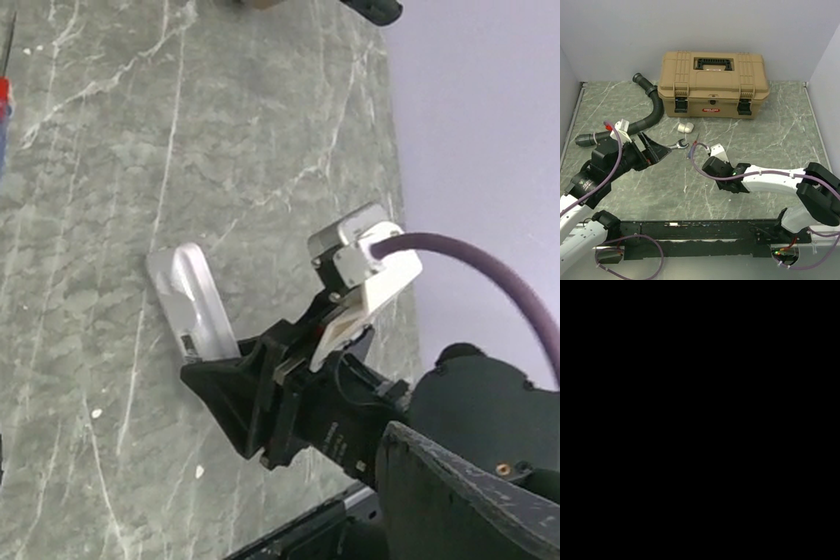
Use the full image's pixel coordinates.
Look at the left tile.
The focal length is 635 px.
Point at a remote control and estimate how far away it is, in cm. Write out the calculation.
Position in the image: (189, 301)
Endpoints: (169, 248), (213, 360)
Size in the image = sqrt((213 - 169)^2 + (360 - 248)^2) = 120 px
Physical size ≈ 8.0 cm
Distance from the camera = focal length * physical size / size in the image = 635 * 8.0 / 120 = 42.3 cm
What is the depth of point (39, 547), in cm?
37.0
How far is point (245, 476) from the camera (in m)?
0.52
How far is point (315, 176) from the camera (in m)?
0.63
